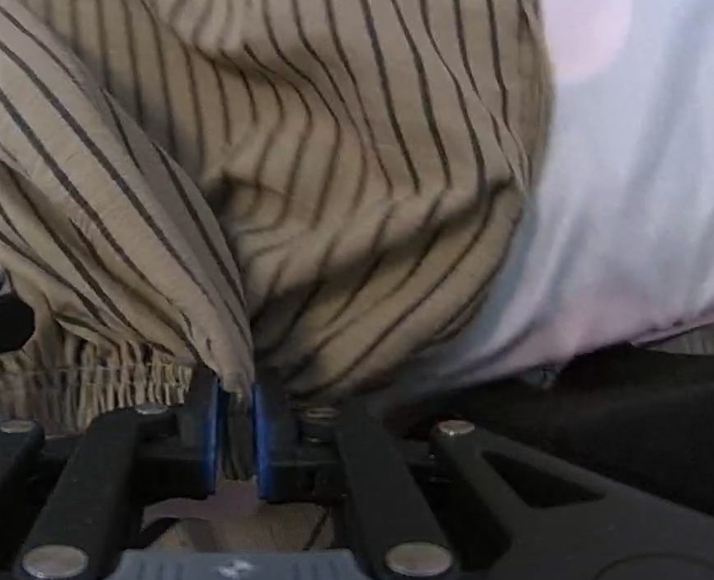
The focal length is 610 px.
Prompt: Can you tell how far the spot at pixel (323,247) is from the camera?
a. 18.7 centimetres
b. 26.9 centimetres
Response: a.

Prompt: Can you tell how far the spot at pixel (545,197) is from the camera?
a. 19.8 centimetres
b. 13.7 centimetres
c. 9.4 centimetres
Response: a.

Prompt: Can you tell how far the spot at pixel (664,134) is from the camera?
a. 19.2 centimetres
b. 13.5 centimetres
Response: a.

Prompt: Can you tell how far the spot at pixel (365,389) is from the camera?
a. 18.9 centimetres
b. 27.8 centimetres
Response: a.

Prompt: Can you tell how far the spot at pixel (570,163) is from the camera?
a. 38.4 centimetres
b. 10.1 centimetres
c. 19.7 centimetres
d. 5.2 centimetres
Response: c.

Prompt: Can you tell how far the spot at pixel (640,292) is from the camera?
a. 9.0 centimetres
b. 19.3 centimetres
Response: b.

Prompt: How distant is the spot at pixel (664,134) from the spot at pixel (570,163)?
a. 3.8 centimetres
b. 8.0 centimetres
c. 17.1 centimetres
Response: a.

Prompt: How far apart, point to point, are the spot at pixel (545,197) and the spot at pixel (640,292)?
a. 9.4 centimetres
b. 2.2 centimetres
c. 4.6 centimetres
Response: c.

